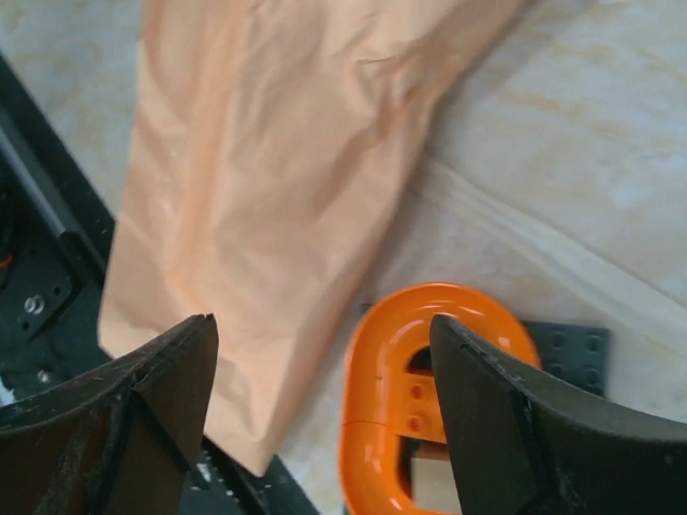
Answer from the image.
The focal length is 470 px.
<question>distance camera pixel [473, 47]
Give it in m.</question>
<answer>0.246 metres.</answer>
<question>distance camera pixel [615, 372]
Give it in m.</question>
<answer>0.232 metres.</answer>
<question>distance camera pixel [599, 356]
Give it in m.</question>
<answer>0.225 metres.</answer>
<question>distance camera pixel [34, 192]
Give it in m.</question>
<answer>0.359 metres.</answer>
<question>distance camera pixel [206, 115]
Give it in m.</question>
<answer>0.269 metres.</answer>
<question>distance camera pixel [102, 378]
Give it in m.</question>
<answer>0.090 metres.</answer>
